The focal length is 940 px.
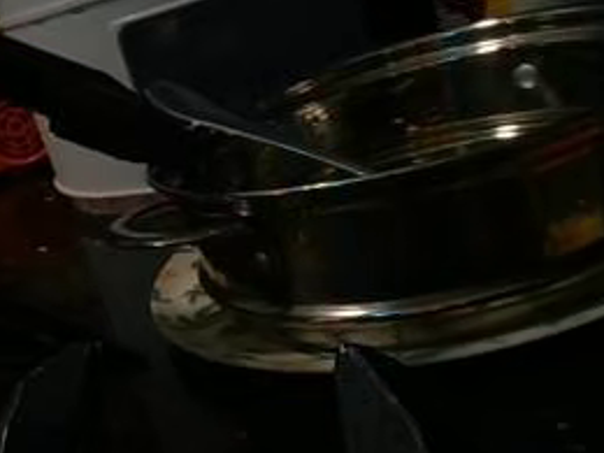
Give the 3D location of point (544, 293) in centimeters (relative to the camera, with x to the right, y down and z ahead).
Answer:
(5.8, 1.6, 24.2)

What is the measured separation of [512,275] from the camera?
9.57 inches

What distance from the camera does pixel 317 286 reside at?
0.834ft

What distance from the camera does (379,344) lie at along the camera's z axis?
0.808ft

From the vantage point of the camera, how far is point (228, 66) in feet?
1.467

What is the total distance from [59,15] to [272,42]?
0.104 metres

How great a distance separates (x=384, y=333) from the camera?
0.248 metres

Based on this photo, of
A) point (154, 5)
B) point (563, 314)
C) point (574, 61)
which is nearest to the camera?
point (563, 314)

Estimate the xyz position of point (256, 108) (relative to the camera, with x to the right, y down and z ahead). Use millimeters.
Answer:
(-17, -43, 347)

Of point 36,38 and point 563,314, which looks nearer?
point 563,314

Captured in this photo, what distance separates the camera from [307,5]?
45.0 cm

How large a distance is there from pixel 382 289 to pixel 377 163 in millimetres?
94

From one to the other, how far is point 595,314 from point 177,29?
0.855 feet

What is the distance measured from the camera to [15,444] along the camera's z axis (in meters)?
0.081

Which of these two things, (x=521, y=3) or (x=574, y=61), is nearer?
(x=574, y=61)

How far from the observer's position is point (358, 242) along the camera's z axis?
0.803 ft

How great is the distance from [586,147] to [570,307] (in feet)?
0.127

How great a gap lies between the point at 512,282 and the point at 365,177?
45mm

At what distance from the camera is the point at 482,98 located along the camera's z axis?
1.075 ft

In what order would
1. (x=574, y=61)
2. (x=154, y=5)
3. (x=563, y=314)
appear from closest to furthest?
1. (x=563, y=314)
2. (x=574, y=61)
3. (x=154, y=5)

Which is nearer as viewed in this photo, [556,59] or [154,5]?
[556,59]

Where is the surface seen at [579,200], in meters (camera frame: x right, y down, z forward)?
(0.065, -0.006, 0.239)

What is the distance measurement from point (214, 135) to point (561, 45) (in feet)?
0.373
